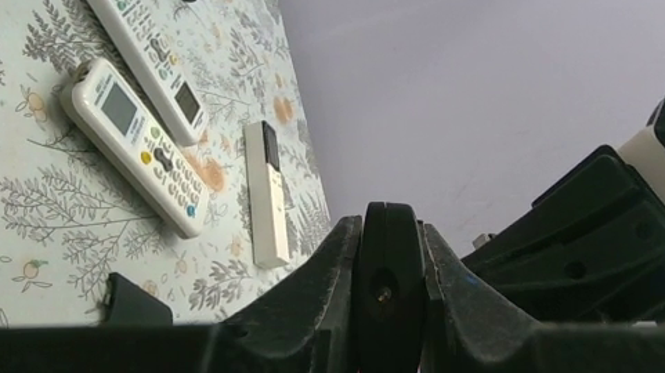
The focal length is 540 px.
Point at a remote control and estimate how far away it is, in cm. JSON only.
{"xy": [100, 101], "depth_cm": 31.1}
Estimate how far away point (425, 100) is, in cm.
83.8
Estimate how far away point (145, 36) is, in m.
0.38
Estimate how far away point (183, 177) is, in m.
0.38
